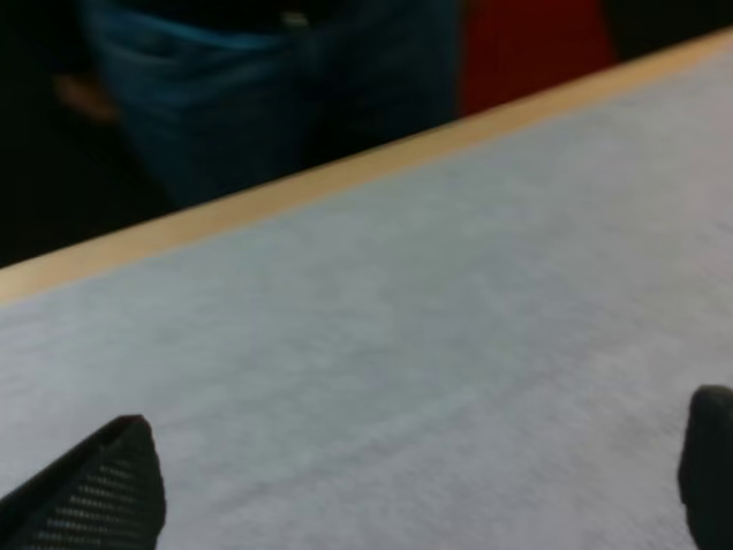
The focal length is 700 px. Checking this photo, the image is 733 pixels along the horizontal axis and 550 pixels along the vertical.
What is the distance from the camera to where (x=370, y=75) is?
0.672 meters

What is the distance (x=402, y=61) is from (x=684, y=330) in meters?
0.377

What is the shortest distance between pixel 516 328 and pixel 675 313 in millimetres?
103

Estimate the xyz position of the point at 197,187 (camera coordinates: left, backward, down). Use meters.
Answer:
(0.162, -0.680, -0.084)

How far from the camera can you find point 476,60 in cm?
93.7

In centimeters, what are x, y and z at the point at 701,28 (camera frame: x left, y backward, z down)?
(-50.5, -106.4, -37.2)

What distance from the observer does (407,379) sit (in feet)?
1.350

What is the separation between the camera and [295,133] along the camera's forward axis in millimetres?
671

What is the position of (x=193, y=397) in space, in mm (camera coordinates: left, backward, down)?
(100, -406, 70)

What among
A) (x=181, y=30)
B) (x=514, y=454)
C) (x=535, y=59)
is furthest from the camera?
(x=535, y=59)

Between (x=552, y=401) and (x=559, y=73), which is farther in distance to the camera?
(x=559, y=73)

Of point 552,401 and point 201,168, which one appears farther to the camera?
point 201,168

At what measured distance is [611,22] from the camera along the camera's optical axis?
99.3cm

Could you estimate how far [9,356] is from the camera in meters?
0.432

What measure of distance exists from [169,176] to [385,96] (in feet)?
0.730

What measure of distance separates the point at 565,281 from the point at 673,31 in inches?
29.98

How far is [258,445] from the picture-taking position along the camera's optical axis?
38.7 cm

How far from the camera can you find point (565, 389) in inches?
16.29

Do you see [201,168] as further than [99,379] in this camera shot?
Yes

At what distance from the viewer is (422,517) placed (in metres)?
0.364

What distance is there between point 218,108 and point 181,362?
0.910 ft

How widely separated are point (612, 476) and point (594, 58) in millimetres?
787

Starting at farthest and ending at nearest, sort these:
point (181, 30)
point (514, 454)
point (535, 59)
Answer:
point (535, 59) > point (181, 30) > point (514, 454)
